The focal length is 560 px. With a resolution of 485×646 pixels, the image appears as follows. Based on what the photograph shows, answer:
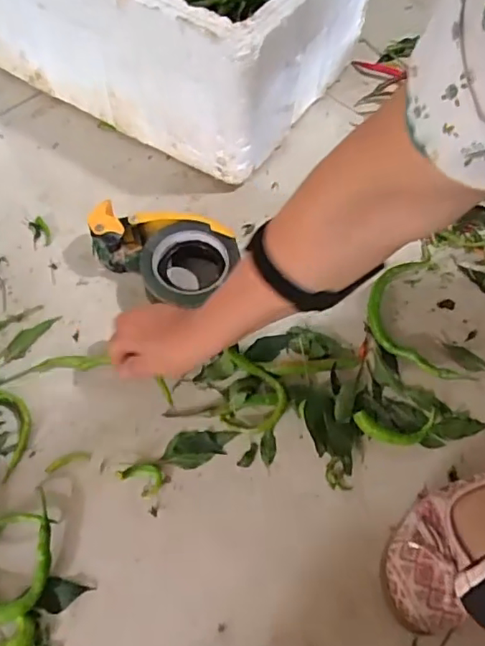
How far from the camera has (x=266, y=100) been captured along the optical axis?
2.036ft

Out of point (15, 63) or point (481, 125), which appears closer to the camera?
point (481, 125)

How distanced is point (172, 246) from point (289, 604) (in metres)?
0.37

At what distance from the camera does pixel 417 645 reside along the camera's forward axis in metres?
0.49

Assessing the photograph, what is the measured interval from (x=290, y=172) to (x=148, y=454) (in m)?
0.41

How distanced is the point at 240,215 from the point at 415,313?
244mm

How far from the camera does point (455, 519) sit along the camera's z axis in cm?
49.5

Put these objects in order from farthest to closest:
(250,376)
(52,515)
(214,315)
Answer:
(250,376) → (52,515) → (214,315)

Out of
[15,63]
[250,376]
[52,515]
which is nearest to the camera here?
[52,515]

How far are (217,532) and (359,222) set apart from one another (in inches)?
12.79

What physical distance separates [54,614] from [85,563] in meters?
0.04

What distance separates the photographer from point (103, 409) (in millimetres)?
578

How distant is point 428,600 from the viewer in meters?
0.47

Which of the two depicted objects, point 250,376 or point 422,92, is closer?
point 422,92

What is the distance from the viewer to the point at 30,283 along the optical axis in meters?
0.64

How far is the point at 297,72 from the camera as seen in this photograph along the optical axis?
647 millimetres

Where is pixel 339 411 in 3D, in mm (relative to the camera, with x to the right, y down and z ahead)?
(97, 86, 564)

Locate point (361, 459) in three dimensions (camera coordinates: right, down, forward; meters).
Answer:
(0.116, 0.131, 0.560)

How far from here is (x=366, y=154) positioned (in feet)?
1.05

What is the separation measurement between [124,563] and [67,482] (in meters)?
0.09

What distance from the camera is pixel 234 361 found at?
587mm

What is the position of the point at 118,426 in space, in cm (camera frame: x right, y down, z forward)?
(-12.3, 10.0, 56.9)

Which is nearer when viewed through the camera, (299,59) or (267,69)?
(267,69)
